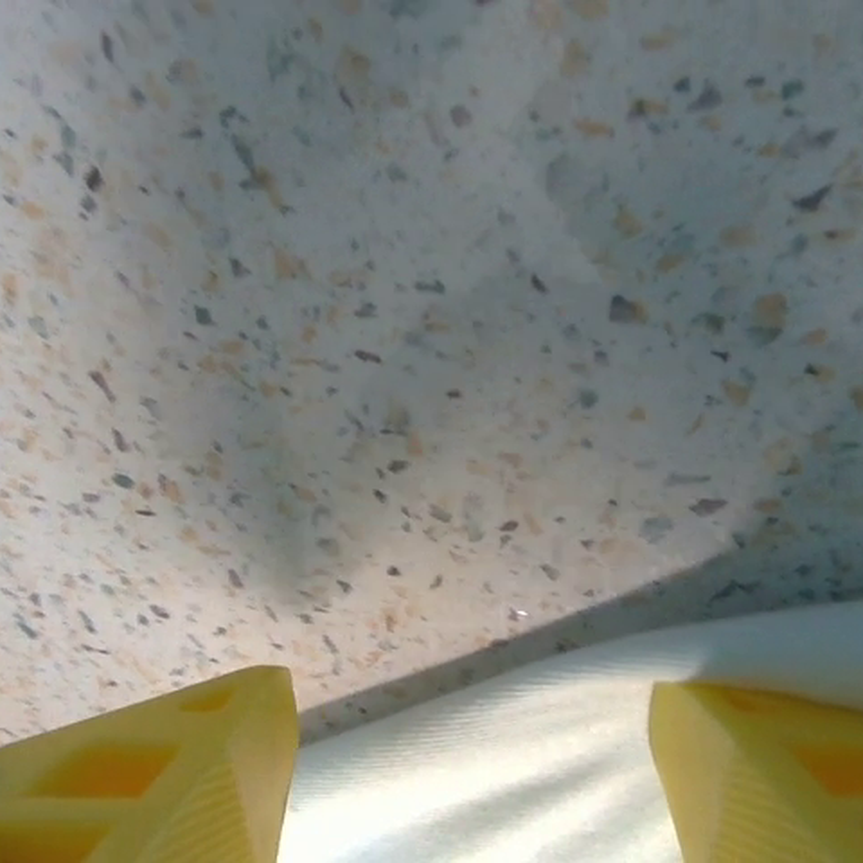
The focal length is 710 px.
From fingertips to the cloth located at 527,765, what's the distance? Tell me briefly. Answer: From the end effector fingertips to the cloth located at 527,765 it is 0.6 inches.
